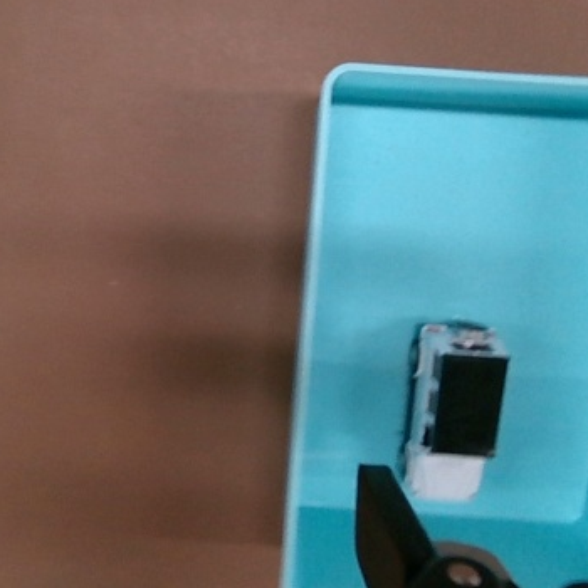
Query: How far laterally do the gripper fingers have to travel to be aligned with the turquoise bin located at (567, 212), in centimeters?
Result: 25.8 cm right
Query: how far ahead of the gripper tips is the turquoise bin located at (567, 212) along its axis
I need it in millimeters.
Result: About 289 mm
